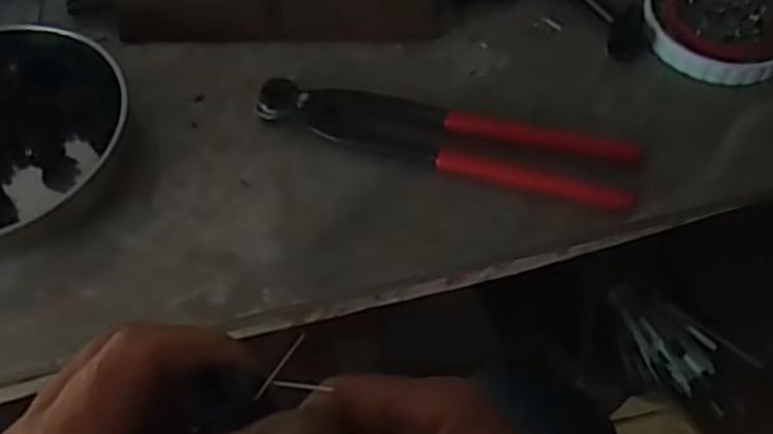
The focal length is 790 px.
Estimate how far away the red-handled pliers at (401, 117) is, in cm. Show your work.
Opposite edges: (258, 116), (627, 192)
Real span across the view ~ 19.6 cm
Apparent span = sqrt((627 - 258)**2 + (192 - 116)**2) = 377 px
Distance from the camera = focal length * real span / apparent span = 790 * 19.6 / 377 = 41.1 cm
